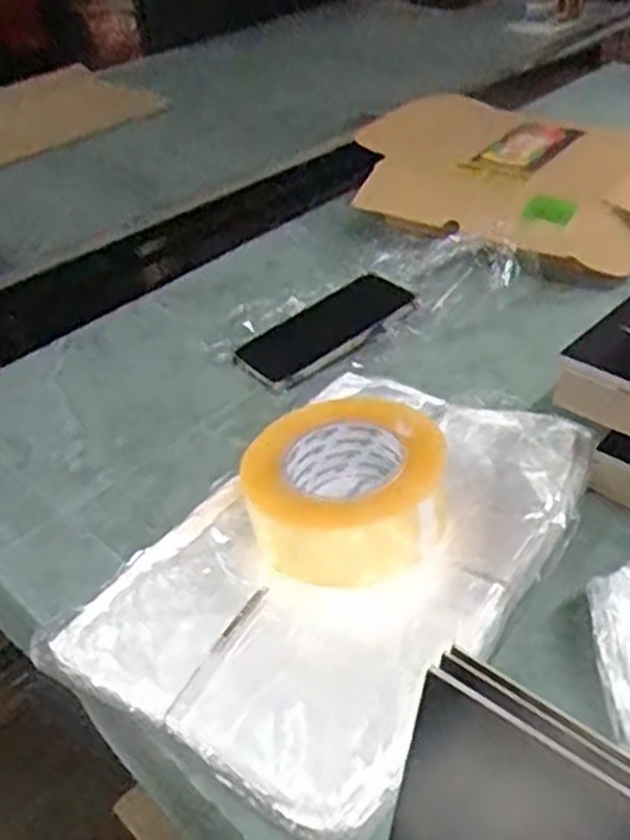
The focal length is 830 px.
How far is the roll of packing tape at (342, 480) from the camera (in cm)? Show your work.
Edges: (238, 474), (444, 474)
Real size parallel to the image plane ≈ 13.3 cm
Apparent size = 444 - 238 = 206 px
Distance from the camera = focal length * real size / apparent size = 830 * 13.3 / 206 = 53.6 cm
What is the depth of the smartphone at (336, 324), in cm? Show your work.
Edges: (250, 374), (403, 287)
Real size parallel to the image plane ≈ 16.0 cm
Apparent size = sqrt((403 - 250)^2 + (374 - 287)^2) = 176 px
Distance from the camera = focal length * real size / apparent size = 830 * 16.0 / 176 = 75.5 cm
